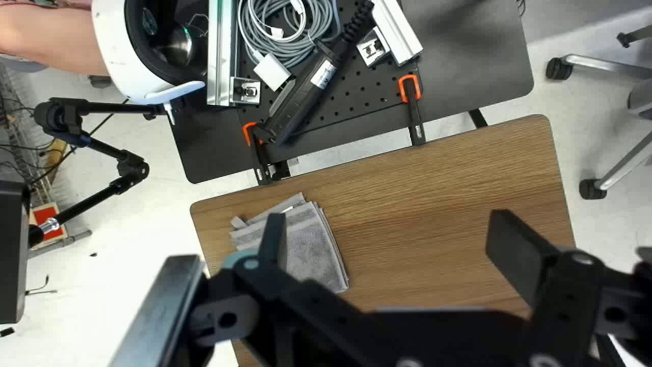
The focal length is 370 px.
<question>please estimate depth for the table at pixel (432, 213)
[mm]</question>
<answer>631</answer>
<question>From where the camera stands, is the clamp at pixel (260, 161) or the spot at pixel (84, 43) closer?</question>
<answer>clamp at pixel (260, 161)</answer>
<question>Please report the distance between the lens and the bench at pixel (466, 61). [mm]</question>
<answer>573</answer>
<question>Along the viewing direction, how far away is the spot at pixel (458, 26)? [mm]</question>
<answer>567</answer>
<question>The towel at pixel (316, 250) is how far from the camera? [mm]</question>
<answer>646</answer>
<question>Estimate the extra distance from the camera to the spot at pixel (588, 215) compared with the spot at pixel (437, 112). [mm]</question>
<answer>612</answer>
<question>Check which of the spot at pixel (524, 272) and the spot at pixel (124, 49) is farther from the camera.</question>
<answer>spot at pixel (124, 49)</answer>
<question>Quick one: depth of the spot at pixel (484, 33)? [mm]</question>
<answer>562</answer>
